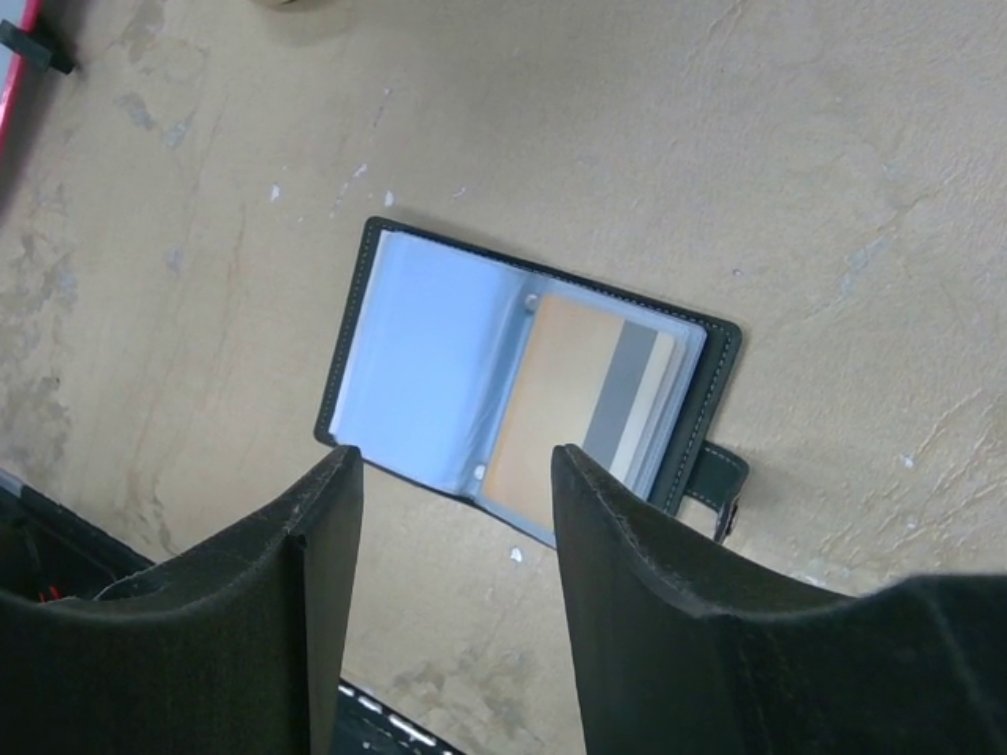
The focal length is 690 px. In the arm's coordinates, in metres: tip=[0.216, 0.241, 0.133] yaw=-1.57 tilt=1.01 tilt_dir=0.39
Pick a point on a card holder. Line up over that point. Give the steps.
Card holder: at (507, 360)
Where the gripper would land: (618, 431)
Gap right in the image ≈ -0.044 m
Gap up in the image ≈ 0.026 m
Image right, in the arm's axes = (cos(yaw), sin(yaw)) = (cos(-1.57), sin(-1.57)) = (0.001, -1.000)
Image up, in the arm's axes = (-sin(yaw), cos(yaw)) = (1.000, 0.001)
Move = gap right · image right + gap up · image up = -0.044 · (0.001, -1.000) + 0.026 · (1.000, 0.001) = (0.026, 0.044) m
Goal = tip + move = (0.216, 0.241) + (0.026, 0.044) = (0.242, 0.285) m
Distance to move = √(0.026² + 0.044²) = 0.051 m
Lined up already (within 0.02 m)? 0.051 ≥ 0.02, so no
